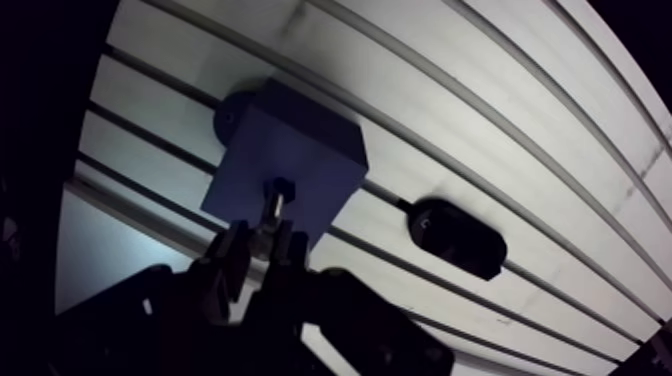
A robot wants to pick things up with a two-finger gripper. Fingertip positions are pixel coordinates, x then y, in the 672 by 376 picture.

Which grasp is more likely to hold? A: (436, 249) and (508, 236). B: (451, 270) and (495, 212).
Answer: B

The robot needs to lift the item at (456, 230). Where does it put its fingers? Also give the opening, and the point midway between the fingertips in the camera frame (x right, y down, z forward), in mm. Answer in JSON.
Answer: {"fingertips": [[443, 264], [489, 210]], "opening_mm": 64, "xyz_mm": [114, 34, 310]}

